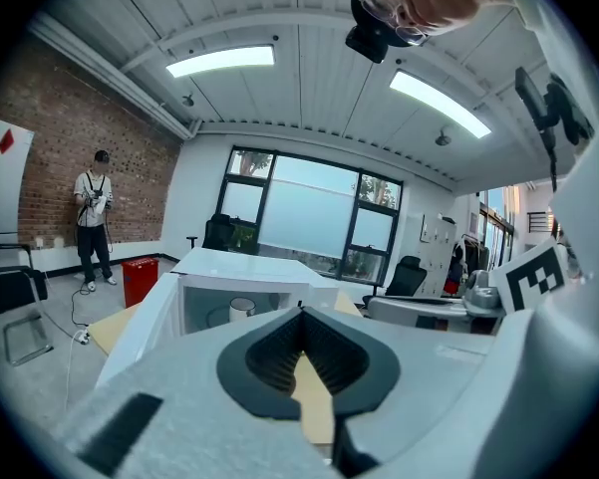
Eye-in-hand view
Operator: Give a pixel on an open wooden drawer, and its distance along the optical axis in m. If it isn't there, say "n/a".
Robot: n/a
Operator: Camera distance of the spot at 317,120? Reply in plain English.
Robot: It's about 1.94 m away.
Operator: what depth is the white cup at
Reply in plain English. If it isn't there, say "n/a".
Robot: The white cup sits about 0.39 m away.
